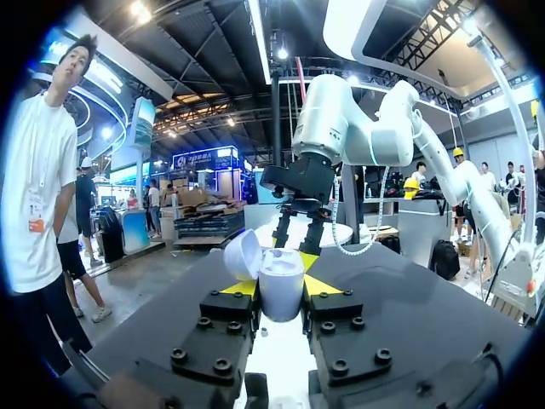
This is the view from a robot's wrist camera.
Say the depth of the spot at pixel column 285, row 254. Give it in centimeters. ~10 cm
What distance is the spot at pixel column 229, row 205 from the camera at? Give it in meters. ~3.25 m
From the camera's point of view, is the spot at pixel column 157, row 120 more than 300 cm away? yes
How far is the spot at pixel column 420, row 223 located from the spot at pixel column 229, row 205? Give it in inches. ~120 in
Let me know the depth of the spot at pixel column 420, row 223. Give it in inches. ~63 in
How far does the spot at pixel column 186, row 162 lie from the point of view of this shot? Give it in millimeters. ~5263 mm
